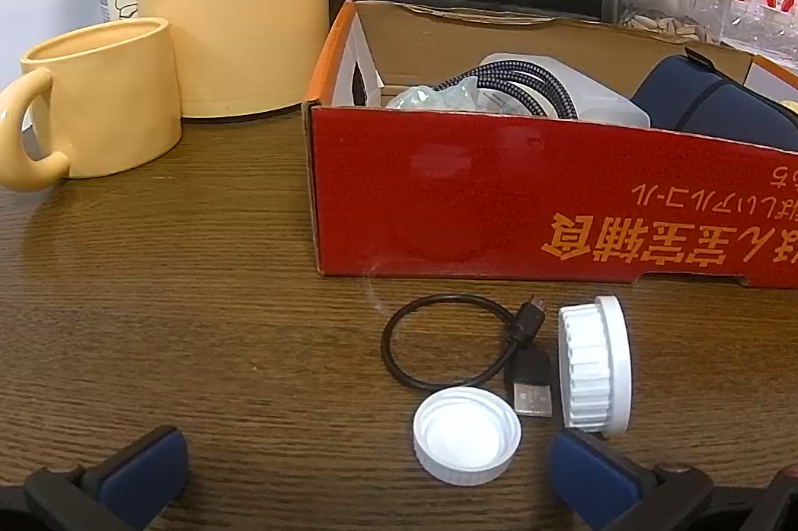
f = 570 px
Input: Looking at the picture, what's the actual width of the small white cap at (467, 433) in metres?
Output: 0.030
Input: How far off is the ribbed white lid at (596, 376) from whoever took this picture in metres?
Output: 0.137
